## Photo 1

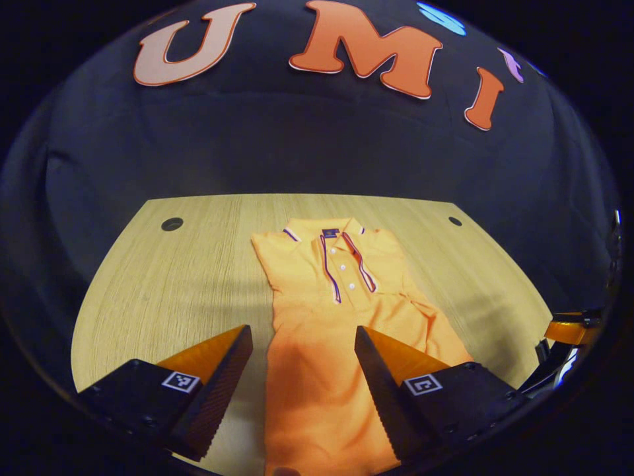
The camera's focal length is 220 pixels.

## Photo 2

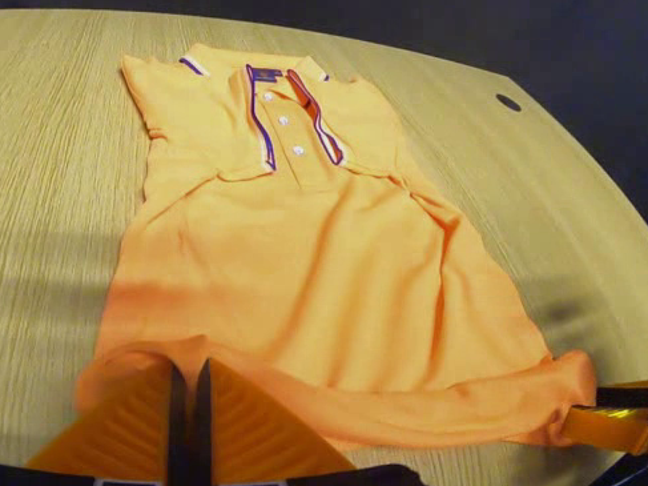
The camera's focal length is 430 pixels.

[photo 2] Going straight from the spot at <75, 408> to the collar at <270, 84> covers 394 mm.
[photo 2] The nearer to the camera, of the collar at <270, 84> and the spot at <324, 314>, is the spot at <324, 314>.
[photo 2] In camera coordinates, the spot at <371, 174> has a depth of 377 mm.
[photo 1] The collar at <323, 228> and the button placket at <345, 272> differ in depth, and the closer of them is the button placket.
